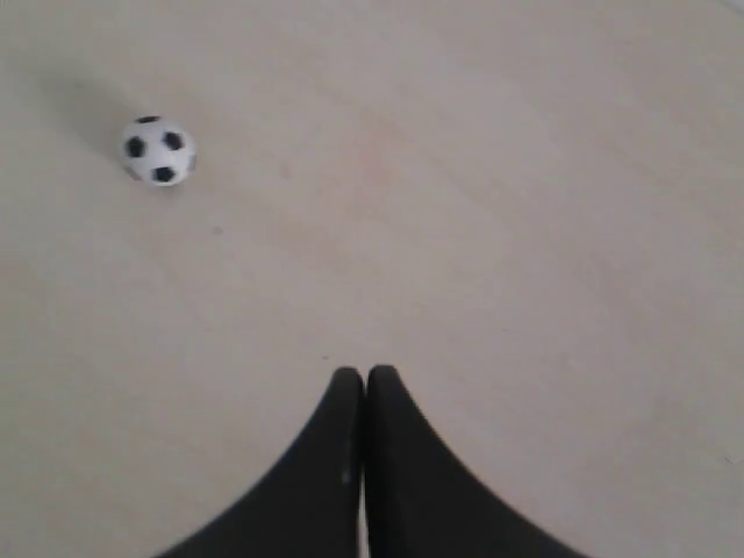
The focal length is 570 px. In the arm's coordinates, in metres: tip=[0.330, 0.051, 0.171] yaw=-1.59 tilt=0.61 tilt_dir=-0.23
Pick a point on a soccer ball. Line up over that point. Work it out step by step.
Soccer ball: at (158, 150)
Where the gripper would land: (308, 399)
Gap right in the image ~ -0.079 m
Gap up in the image ~ 0.116 m
Image right, in the arm's axes = (cos(yaw), sin(yaw)) = (cos(-1.59), sin(-1.59)) = (-0.019, -1.000)
Image up, in the arm's axes = (-sin(yaw), cos(yaw)) = (1.000, -0.019)
Move = gap right * image right + gap up * image up = -0.079 * (-0.019, -1.000) + 0.116 * (1.000, -0.019) = (0.118, 0.077) m
New position = tip + move = (0.330, 0.051) + (0.118, 0.077) = (0.448, 0.128) m
Length of the move = sqrt(0.118**2 + 0.077**2) = 0.141 m
Lined up before the move (within 0.02 m)? 0.141 >= 0.02, so no
